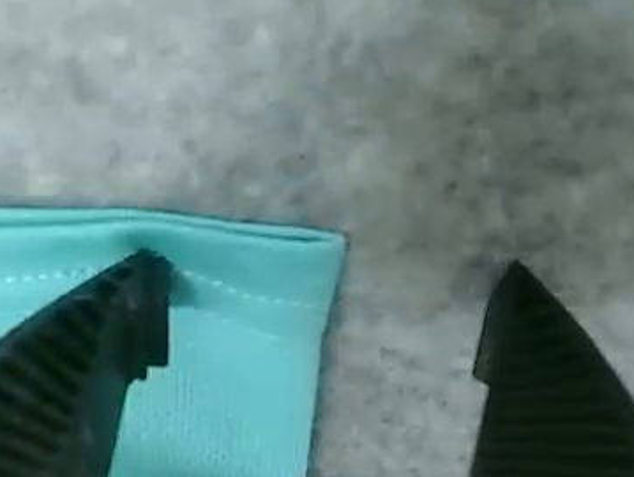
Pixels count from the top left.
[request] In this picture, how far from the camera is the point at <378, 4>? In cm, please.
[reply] around 9.5 cm
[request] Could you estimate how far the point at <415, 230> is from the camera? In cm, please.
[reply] around 11.7 cm
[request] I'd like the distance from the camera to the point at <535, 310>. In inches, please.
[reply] around 4.5 in
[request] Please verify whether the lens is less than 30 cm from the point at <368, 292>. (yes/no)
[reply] yes
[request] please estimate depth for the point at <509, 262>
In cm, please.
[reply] around 12.1 cm
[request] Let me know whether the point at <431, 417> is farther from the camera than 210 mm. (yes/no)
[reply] no
